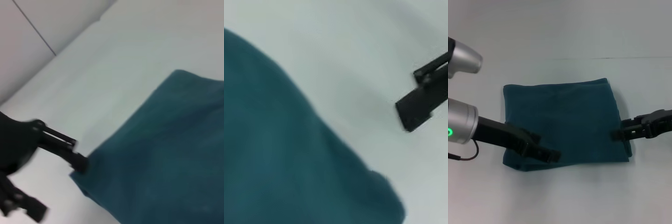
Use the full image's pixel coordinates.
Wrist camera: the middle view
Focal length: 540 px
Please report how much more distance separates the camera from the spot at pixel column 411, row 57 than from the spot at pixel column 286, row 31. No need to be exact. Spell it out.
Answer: Three inches
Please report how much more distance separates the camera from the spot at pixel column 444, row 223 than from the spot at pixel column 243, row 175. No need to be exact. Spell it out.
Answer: Five inches
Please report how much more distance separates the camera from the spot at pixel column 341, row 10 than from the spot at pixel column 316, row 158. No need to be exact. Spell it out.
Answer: Nine inches
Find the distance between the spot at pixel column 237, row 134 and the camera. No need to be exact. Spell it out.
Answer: Eleven inches
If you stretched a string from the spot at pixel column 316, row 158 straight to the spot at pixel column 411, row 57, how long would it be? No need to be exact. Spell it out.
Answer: Eleven inches
